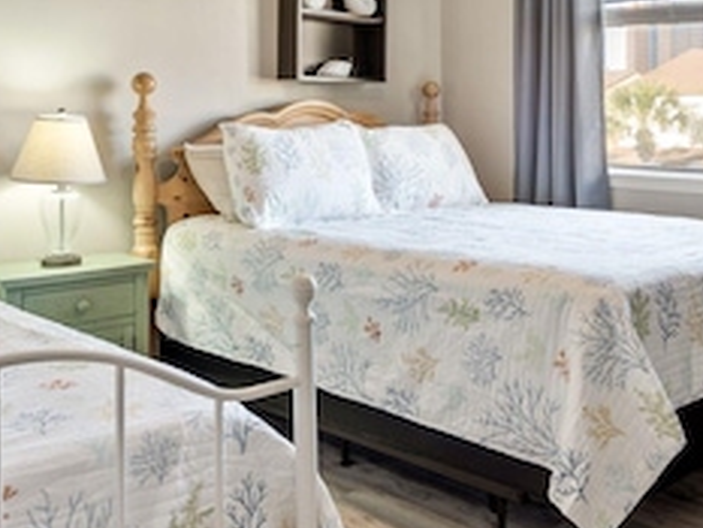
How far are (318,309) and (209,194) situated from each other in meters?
0.90

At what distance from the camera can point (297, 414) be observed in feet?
5.70

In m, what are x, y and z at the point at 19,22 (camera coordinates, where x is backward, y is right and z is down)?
(-3.44, -1.19, -0.90)

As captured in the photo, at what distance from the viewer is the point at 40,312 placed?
3.24 meters

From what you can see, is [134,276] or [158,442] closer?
[158,442]

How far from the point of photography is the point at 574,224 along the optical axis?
3.38 m

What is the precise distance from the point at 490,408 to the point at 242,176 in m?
1.41

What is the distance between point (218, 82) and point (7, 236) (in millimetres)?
1043

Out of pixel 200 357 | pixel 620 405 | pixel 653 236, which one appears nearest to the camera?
pixel 620 405

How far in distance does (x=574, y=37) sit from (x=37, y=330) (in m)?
2.59

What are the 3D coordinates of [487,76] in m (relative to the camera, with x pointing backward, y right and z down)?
(-4.55, 0.70, -0.96)

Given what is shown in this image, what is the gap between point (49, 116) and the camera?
11.2 feet

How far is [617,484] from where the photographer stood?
228cm

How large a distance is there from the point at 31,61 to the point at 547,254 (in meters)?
2.05

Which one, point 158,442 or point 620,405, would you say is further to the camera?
point 620,405

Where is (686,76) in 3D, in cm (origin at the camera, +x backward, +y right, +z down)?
(-378, 148, -82)

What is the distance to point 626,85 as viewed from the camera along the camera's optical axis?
4030 mm

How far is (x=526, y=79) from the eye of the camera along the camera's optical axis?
4.14 m

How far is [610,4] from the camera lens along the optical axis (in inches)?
157

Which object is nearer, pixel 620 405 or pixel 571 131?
pixel 620 405

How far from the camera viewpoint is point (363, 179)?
373 cm

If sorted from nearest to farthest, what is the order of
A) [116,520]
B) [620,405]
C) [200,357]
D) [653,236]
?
[116,520] < [620,405] < [653,236] < [200,357]

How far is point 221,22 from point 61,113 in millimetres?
799
